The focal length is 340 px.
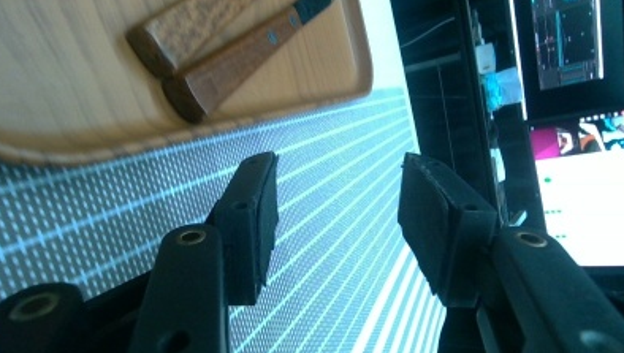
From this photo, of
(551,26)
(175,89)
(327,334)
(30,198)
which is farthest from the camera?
(551,26)

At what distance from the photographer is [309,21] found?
0.684ft

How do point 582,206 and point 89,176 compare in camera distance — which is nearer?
point 89,176

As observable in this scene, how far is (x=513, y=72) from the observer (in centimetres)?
125.8

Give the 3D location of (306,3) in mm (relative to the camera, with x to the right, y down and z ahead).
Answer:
(-3, -100, 198)

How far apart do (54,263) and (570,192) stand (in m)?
1.800

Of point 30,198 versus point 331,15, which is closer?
point 30,198

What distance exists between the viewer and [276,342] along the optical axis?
14.6 cm

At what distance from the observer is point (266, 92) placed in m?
0.160

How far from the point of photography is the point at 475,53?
1.136m

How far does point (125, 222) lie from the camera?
97 mm

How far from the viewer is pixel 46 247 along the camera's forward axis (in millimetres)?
79

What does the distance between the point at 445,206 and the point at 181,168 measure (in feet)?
0.275

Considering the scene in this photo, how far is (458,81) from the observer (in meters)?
1.687

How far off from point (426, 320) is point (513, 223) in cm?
144.7

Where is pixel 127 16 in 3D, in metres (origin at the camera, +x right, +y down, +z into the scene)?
(-0.056, -0.048, 0.102)

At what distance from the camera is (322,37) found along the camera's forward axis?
0.220 meters

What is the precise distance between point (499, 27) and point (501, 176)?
0.832 m

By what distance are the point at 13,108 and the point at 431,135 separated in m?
1.885

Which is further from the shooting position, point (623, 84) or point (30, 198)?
point (623, 84)

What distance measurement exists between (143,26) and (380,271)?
0.752 feet

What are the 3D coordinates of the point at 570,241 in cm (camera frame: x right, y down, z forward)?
(110.7, 27.8, 146.5)

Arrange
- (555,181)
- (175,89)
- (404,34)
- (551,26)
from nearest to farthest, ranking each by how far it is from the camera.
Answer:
(175,89) < (551,26) < (555,181) < (404,34)
